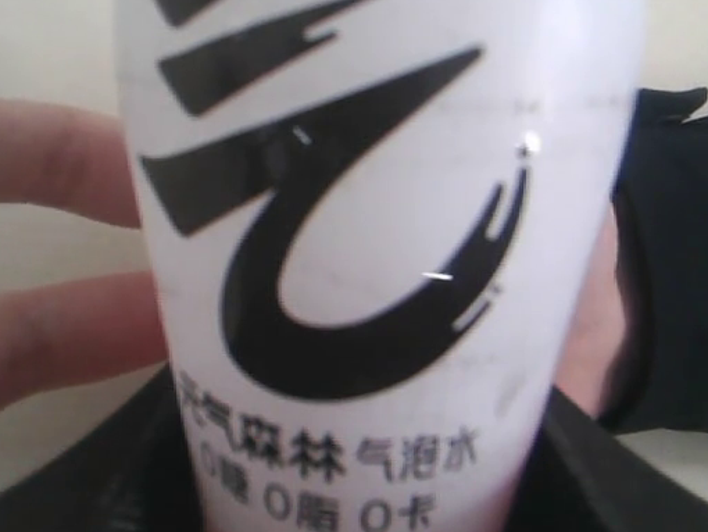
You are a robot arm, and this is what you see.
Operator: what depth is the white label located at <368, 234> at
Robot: The camera is 6.1 cm from the white label located at <368, 234>.
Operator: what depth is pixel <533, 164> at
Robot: The camera is 6.1 cm from pixel <533, 164>.
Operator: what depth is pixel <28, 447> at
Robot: The camera is 16.6 cm from pixel <28, 447>.
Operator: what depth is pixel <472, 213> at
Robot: The camera is 6.1 cm from pixel <472, 213>.
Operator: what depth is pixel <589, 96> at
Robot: The camera is 6.0 cm from pixel <589, 96>.
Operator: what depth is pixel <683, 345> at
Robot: The camera is 17.7 cm from pixel <683, 345>.
